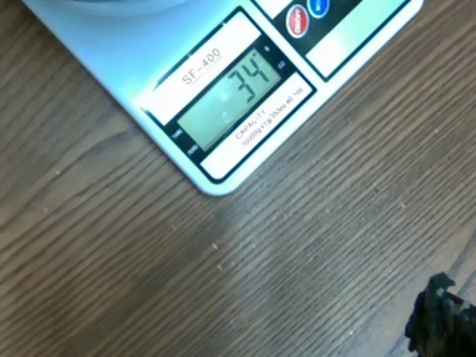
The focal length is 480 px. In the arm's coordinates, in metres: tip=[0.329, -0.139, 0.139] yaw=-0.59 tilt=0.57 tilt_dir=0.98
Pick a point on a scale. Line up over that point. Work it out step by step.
Scale: at (223, 55)
Where the gripper would land: (193, 244)
Error right in the image ≈ 0.014 m
Error up in the image ≈ 0.090 m
Image right, in the arm's axes = (cos(yaw), sin(yaw)) = (cos(-0.59), sin(-0.59)) = (0.831, -0.556)
Image up, in the arm's axes = (-sin(yaw), cos(yaw)) = (0.556, 0.831)
Move = error right * image right + error up * image up = 0.014 * (0.831, -0.556) + 0.090 * (0.556, 0.831) = (0.062, 0.067) m
Goal = tip + move = (0.329, -0.139) + (0.062, 0.067) = (0.391, -0.072) m
Distance to move = sqrt(0.062^2 + 0.067^2) = 0.091 m
Lined up before the move (within 0.02 m)? 0.091 >= 0.02, so no
